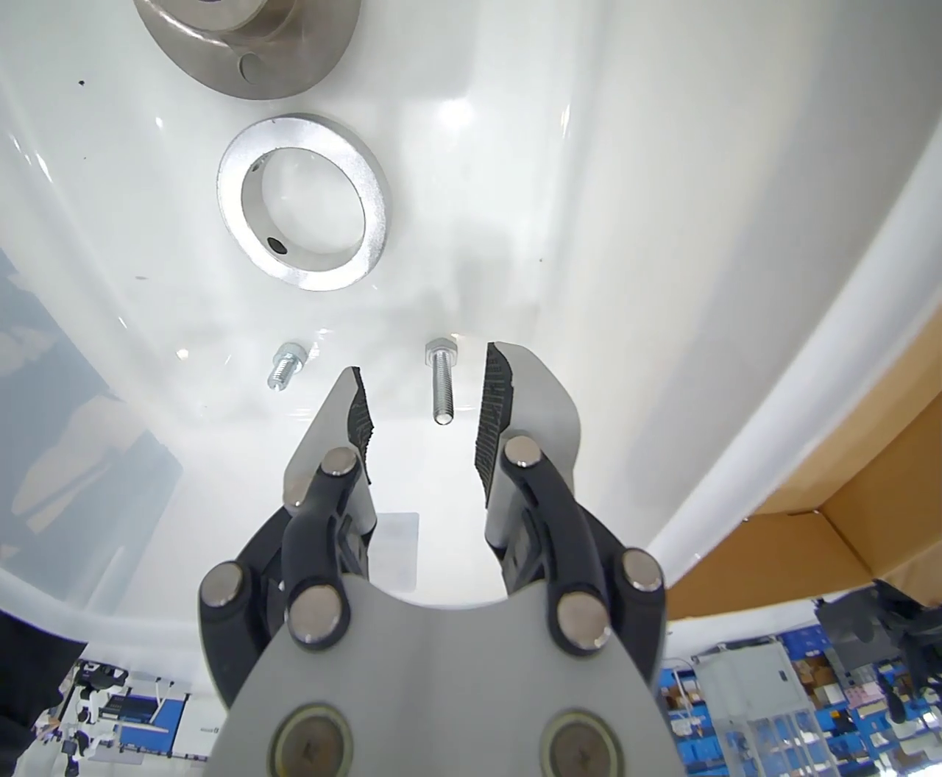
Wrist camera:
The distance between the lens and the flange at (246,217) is 0.110 m.
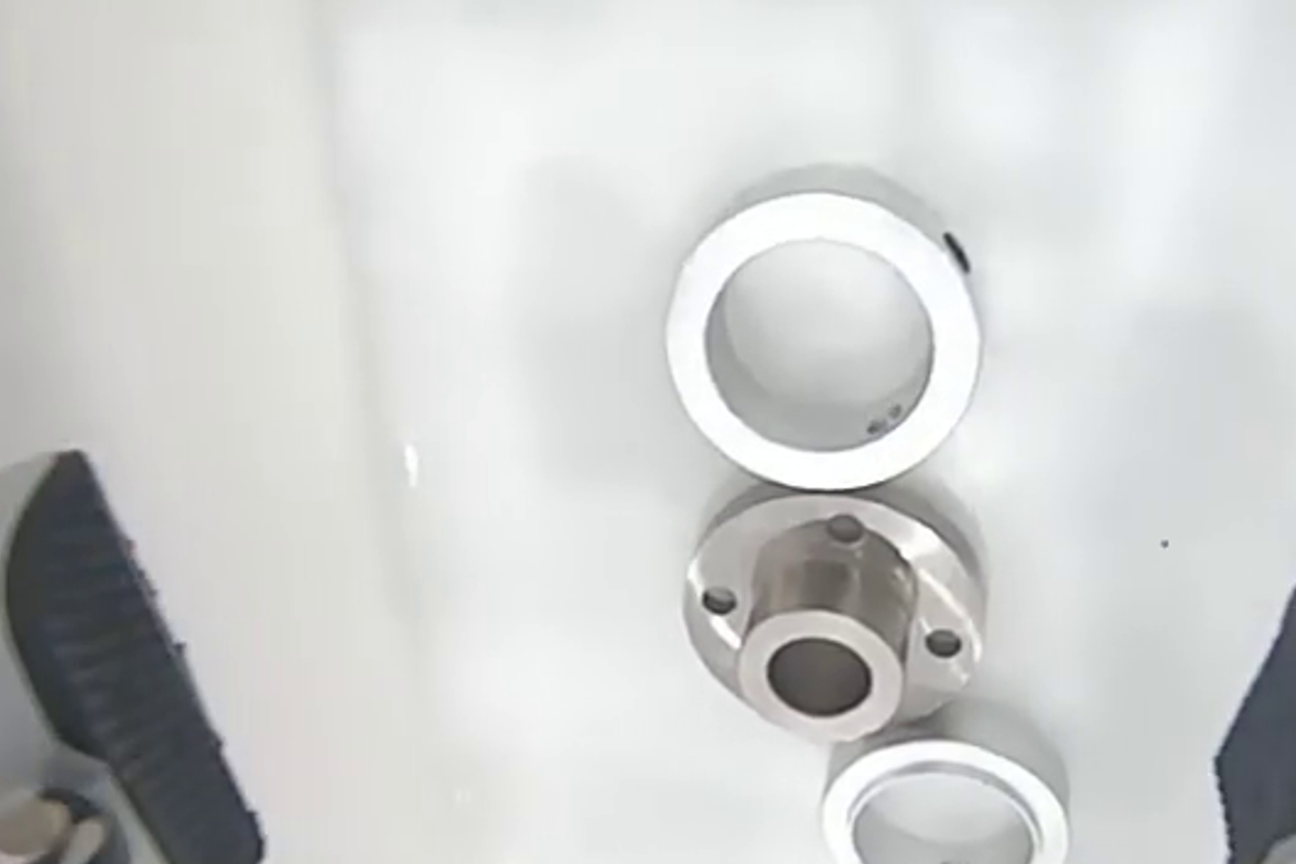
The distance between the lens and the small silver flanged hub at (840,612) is 0.196 m.
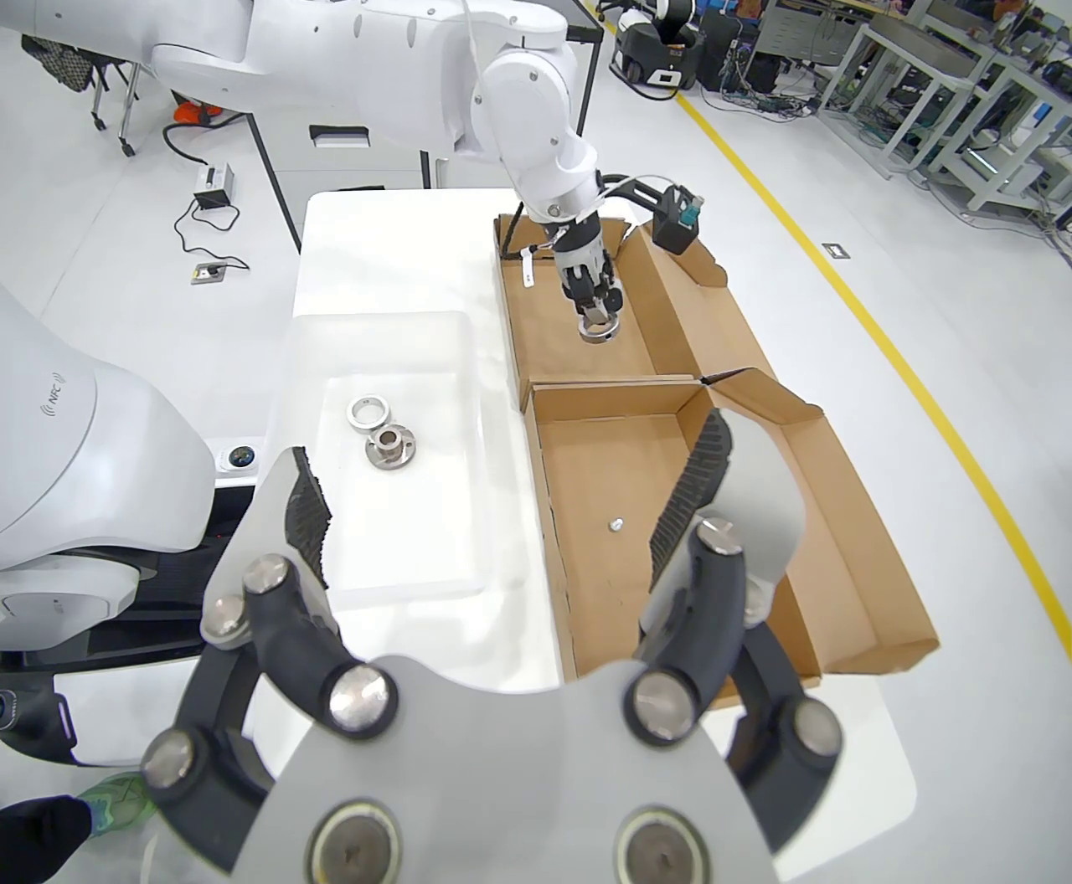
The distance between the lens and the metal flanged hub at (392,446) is 0.443 m.
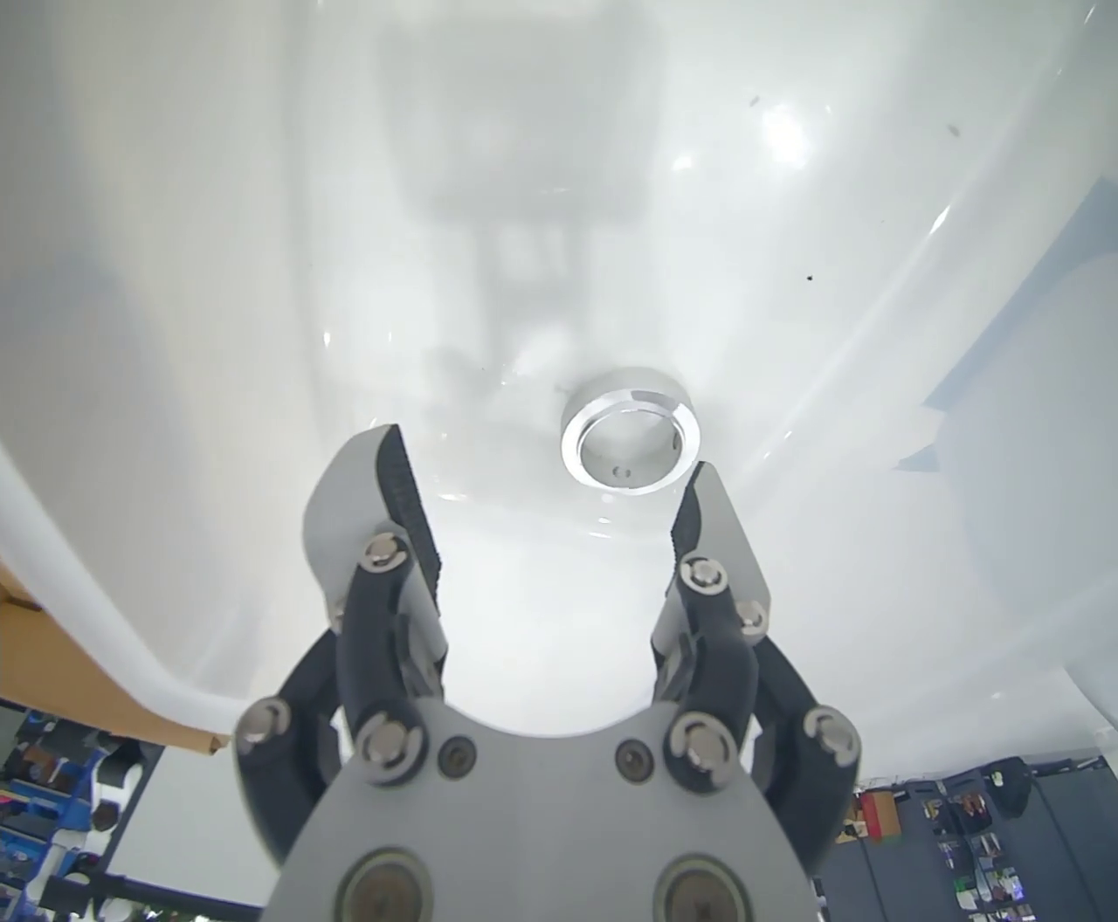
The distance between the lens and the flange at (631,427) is 0.155 m.
